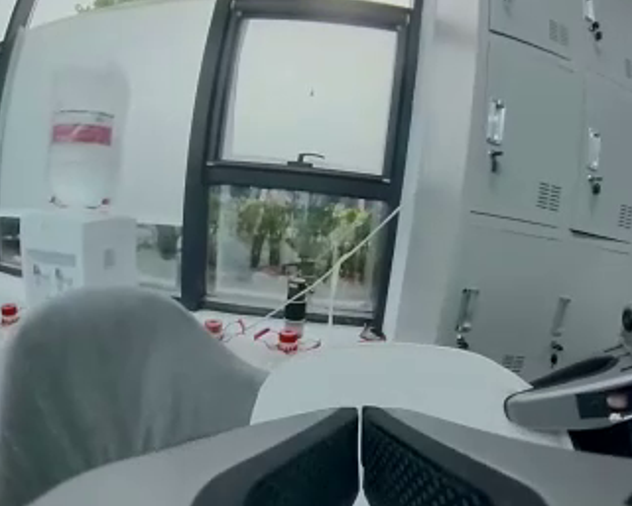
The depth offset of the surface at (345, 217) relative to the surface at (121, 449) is 1085 mm.
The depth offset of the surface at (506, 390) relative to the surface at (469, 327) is -467 mm.
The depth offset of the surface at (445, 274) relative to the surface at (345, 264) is -821 mm.
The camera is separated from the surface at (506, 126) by 591 mm.
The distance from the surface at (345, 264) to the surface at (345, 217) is 239 mm.
